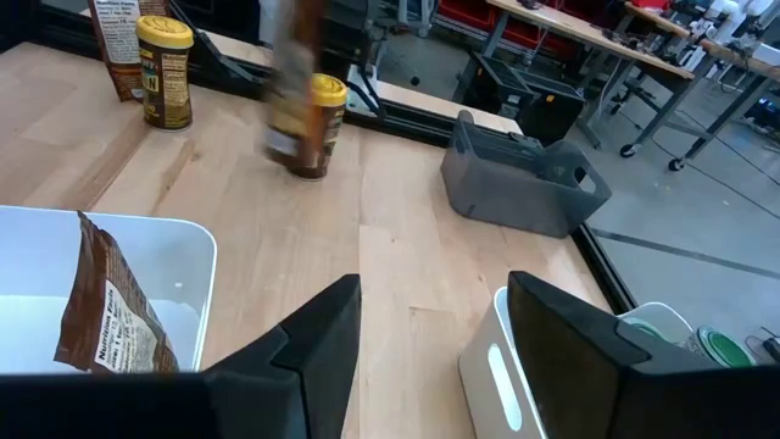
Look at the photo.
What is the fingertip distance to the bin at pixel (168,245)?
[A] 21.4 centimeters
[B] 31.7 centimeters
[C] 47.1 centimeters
[A] 21.4 centimeters

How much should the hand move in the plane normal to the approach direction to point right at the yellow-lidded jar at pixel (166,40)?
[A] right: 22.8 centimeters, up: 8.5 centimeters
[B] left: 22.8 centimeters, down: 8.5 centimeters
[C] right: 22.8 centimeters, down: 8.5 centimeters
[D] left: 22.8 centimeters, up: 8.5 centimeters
[D] left: 22.8 centimeters, up: 8.5 centimeters

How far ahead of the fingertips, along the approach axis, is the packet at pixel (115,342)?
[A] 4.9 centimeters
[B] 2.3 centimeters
[A] 4.9 centimeters

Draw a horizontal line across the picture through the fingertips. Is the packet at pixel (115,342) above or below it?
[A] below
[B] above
[A] below

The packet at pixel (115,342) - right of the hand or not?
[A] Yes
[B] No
[B] No

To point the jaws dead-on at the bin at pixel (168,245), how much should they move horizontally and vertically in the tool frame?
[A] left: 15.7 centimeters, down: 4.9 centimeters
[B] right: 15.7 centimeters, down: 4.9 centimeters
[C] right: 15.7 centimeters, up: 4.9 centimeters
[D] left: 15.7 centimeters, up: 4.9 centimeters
[A] left: 15.7 centimeters, down: 4.9 centimeters

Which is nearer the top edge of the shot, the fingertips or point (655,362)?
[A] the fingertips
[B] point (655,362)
[A] the fingertips

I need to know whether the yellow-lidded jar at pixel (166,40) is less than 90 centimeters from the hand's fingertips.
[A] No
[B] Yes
[B] Yes

